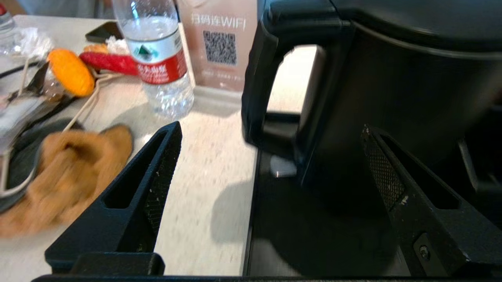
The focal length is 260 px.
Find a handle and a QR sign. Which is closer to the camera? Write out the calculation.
Handle: at (299, 22), depth ~ 15.2 cm
QR sign: at (218, 40), depth ~ 33.6 cm
Depths: 15.2 < 33.6
Closer: handle
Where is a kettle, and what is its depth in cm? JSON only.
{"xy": [406, 73], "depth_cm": 14.5}
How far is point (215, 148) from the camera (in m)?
0.33
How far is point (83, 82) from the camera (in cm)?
37.4
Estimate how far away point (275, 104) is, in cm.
38.5
